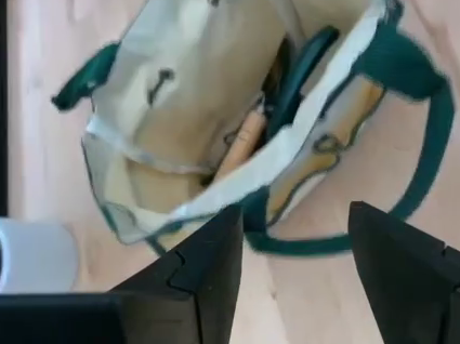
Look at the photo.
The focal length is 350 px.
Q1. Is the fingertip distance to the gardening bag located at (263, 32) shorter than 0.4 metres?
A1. yep

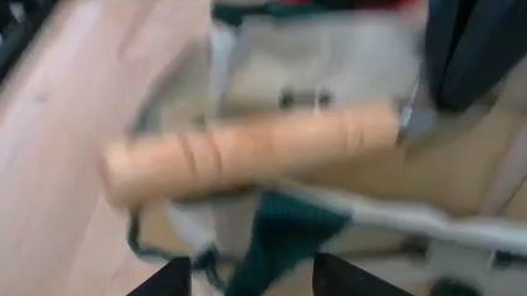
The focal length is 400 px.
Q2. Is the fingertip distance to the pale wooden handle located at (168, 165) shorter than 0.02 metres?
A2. nope

